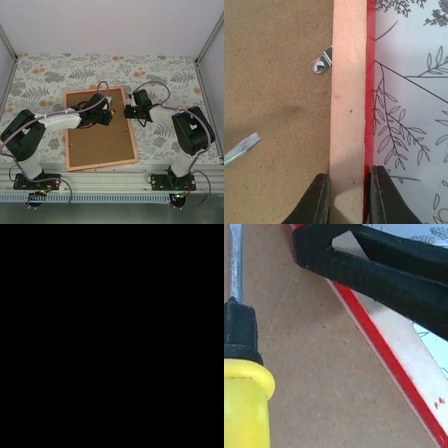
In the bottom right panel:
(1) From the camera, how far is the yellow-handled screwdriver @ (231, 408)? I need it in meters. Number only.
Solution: 0.084
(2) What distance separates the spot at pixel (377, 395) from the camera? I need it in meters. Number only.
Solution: 0.177
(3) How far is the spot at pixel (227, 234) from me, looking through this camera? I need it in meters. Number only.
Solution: 0.155
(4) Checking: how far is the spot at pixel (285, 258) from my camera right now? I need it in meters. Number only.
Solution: 0.166
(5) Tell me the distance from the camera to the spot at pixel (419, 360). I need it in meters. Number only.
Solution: 0.188
